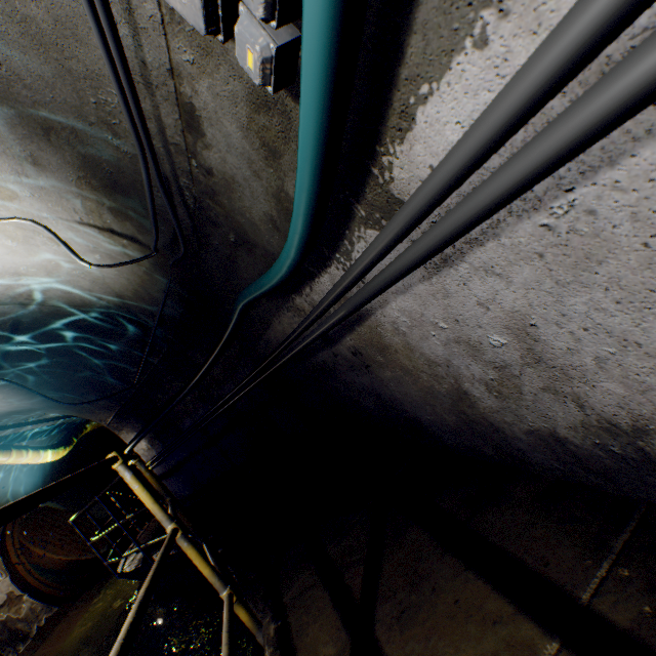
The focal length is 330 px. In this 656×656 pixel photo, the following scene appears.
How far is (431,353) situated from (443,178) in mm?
866

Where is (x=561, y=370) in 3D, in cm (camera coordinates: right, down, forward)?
(67, 12, 95)

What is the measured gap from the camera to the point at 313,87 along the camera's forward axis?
0.72m

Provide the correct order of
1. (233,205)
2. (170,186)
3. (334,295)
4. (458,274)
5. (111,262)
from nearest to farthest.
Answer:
1. (458,274)
2. (334,295)
3. (233,205)
4. (170,186)
5. (111,262)

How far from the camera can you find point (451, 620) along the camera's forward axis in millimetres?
1127

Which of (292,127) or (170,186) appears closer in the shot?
(292,127)

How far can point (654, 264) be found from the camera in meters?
0.60

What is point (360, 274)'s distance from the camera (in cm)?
124

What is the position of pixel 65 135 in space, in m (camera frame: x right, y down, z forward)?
(-1.66, -1.21, 2.07)

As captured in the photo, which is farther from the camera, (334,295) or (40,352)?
(40,352)

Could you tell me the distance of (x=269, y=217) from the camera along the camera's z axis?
1.71m

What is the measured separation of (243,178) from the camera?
5.25 ft

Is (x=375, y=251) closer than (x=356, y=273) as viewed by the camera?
Yes

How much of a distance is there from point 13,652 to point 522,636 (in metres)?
11.4

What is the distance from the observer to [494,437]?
4.81 ft

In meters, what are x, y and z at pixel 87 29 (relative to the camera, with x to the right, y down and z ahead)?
(-0.99, -1.23, 1.35)

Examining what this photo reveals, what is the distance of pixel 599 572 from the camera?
954mm

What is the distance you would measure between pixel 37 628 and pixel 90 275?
985 cm

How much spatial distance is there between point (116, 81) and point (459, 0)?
157 centimetres

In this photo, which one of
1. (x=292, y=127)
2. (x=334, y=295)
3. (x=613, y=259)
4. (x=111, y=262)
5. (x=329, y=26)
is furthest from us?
(x=111, y=262)

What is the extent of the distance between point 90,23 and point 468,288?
1709 millimetres

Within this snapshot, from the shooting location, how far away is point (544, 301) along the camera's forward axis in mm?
837

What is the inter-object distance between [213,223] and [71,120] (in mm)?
945
